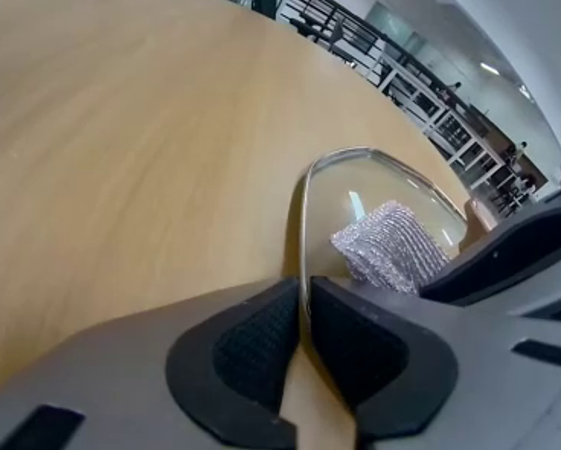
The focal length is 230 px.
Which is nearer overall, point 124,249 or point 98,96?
point 124,249

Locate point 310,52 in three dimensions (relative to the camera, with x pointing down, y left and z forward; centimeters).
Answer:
(-41.4, -6.9, 45.3)

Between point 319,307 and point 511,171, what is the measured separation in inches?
214.06

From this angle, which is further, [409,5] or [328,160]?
[409,5]

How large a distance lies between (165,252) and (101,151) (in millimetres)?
74

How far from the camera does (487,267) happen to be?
0.093 meters

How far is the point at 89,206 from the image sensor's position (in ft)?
0.327

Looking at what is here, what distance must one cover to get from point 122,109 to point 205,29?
25.9 centimetres

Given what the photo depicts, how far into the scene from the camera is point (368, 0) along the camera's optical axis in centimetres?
262.2

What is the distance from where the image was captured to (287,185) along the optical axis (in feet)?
0.561

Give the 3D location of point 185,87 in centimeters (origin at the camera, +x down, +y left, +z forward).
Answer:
(-12.0, 9.0, 17.8)

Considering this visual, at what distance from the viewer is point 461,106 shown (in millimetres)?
2911

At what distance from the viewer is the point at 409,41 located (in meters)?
3.040

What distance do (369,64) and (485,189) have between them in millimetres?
3387

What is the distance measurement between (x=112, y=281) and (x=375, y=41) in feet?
13.502

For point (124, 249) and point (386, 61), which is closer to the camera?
point (124, 249)

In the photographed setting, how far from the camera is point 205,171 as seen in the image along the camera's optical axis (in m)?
0.144

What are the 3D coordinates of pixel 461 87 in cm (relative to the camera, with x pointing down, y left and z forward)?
(-263.8, -374.2, 335.0)

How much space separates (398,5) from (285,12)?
2197 mm

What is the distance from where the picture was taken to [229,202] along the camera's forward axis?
0.464 feet

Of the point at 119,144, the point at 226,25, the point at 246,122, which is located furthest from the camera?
the point at 226,25

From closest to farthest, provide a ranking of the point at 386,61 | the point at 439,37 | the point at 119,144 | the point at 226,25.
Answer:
the point at 119,144
the point at 226,25
the point at 386,61
the point at 439,37

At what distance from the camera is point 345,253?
142 millimetres
